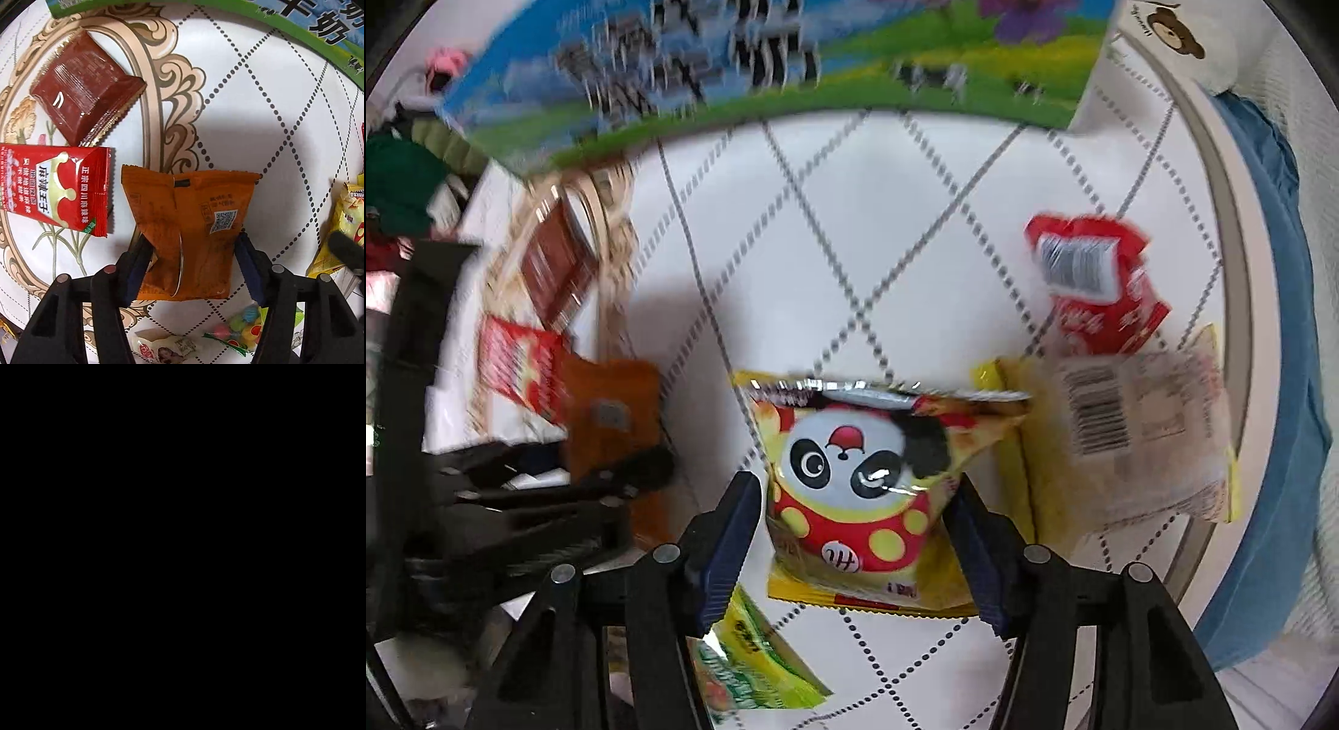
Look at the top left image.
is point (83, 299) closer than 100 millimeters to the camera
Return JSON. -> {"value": true}
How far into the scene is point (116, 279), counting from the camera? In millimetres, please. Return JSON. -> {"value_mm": 70}
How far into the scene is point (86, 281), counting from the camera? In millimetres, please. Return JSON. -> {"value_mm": 67}
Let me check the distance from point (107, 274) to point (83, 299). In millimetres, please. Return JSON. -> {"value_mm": 20}
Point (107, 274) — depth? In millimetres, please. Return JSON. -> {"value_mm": 70}
